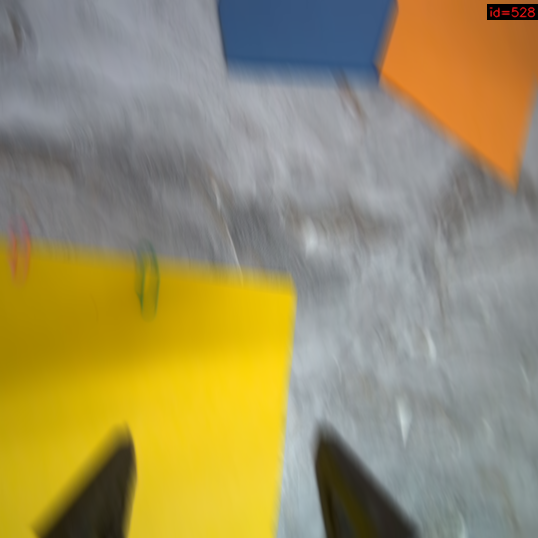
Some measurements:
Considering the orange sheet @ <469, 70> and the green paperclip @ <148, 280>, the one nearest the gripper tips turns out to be the green paperclip.
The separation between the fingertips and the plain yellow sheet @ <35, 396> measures 98 millimetres.
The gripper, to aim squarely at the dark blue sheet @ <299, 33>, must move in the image up.
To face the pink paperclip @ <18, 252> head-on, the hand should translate 95 millimetres to the left and 34 millimetres up.
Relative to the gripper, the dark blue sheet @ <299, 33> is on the right.
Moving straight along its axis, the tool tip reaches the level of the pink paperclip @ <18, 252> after 67 millimetres.
